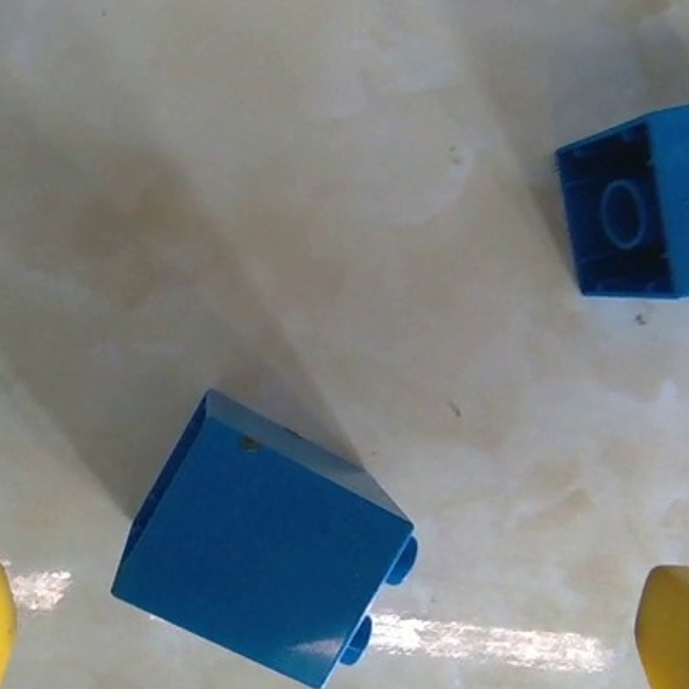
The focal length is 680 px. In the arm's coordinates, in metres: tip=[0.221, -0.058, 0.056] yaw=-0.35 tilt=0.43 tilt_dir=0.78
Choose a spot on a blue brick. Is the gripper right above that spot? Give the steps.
Blue brick: at (265, 542)
Spot straight below the gripper: (307, 558)
Error right in the image ≈ -0.006 m
Error up in the image ≈ 0.003 m
Image right, in the arm's axes = (cos(yaw), sin(yaw)) = (cos(-0.35), sin(-0.35)) = (0.939, -0.343)
Image up, in the arm's axes = (-sin(yaw), cos(yaw)) = (0.343, 0.939)
Move = error right × image right + error up × image up = -0.006 × (0.939, -0.343) + 0.003 × (0.343, 0.939) = (-0.005, 0.005) m
New position = tip + move = (0.221, -0.058) + (-0.005, 0.005) = (0.216, -0.053) m
Length of the move = √((-0.005)² + 0.005²) = 0.007 m
Lined up (within 0.02 m)? 0.007 < 0.02, so yes
